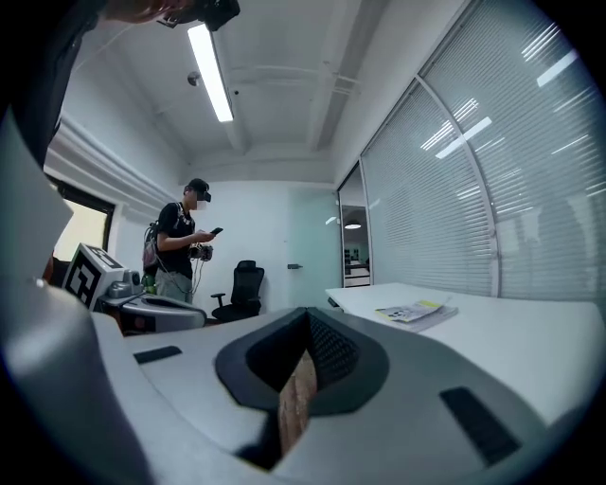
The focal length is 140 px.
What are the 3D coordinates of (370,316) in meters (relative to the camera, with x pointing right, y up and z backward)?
(0.206, -0.251, -0.404)

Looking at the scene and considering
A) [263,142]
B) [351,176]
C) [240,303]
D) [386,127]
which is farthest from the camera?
[263,142]

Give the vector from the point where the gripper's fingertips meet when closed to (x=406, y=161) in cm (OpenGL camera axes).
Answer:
(74.2, 61.5, -74.4)

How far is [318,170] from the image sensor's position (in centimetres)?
247.8

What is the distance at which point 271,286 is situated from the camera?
1.99 meters

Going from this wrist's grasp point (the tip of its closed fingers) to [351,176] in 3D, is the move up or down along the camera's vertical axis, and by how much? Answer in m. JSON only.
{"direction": "up", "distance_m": 0.923}

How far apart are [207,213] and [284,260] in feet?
4.78

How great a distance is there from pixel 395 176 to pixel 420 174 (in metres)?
0.26

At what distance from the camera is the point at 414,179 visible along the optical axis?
0.81 m

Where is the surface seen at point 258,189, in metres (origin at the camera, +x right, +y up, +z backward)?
(-0.784, 0.791, -2.215)

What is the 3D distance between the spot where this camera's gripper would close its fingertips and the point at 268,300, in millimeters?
2094

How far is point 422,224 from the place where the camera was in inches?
30.09

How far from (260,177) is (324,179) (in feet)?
3.65

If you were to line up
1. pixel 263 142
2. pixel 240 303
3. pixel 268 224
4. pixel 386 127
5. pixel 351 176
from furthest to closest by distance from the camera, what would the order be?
pixel 263 142 > pixel 268 224 > pixel 351 176 > pixel 240 303 > pixel 386 127

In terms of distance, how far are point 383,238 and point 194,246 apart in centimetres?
156.3

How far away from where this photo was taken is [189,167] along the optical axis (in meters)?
2.17

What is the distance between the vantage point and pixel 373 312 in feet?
1.47

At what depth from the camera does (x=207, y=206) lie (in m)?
2.06

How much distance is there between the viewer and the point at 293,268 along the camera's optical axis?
204.7cm

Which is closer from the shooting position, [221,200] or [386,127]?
[386,127]

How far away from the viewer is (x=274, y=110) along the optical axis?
1.79 metres

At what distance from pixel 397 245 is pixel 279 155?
244.6 centimetres

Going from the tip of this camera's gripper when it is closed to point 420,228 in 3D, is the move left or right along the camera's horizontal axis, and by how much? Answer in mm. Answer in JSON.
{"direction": "right", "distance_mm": 744}

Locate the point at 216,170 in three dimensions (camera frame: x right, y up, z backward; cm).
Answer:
(-162.5, 122.2, -221.8)

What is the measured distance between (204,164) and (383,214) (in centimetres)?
305.8

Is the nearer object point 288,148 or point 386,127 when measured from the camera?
point 386,127
